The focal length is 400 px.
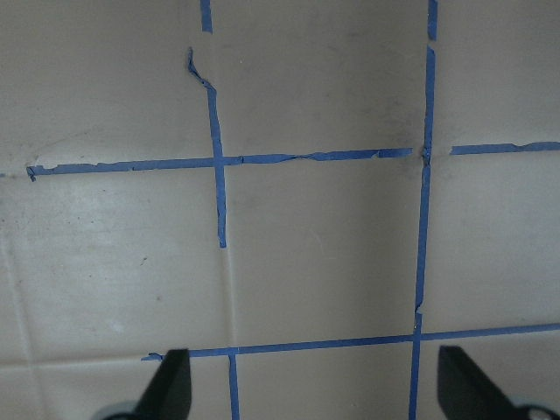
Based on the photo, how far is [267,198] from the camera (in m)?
0.46

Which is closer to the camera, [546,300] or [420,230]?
[420,230]

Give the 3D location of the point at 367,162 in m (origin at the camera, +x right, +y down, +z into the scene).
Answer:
(0.094, -0.051, 0.460)

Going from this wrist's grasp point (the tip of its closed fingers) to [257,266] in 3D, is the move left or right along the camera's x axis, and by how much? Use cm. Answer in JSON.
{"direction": "left", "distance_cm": 4.4}

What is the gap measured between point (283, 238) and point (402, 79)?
8.72 inches

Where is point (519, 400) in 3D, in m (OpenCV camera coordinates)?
(0.324, 0.267, 0.555)

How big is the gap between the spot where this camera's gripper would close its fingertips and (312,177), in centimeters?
31.5

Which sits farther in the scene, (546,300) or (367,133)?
(546,300)

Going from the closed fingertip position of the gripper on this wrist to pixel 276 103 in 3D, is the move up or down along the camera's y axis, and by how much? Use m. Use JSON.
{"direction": "up", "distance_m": 0.172}

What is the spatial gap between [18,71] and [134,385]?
38.7 centimetres

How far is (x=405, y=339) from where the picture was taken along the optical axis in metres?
0.52

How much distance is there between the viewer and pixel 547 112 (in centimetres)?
45.9

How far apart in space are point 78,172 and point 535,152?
0.52m

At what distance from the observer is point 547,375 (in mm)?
548

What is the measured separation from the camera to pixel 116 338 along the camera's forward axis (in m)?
0.49

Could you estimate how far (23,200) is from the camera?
0.45 meters

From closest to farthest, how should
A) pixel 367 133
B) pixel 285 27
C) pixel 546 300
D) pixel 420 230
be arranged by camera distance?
pixel 285 27
pixel 367 133
pixel 420 230
pixel 546 300

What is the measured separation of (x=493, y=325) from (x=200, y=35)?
498mm

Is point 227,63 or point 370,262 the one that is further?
point 370,262

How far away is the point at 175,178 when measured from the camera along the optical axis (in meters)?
0.45

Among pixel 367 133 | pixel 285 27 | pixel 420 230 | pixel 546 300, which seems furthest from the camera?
pixel 546 300

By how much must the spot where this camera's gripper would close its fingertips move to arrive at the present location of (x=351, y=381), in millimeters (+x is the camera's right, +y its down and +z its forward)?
(76, 169, 370)

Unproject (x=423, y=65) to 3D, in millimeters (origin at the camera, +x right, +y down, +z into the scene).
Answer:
(149, -154, 437)

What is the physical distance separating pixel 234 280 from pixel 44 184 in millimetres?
236

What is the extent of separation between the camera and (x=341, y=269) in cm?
49.0

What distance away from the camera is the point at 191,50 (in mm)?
419

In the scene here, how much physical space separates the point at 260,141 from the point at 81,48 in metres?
0.20
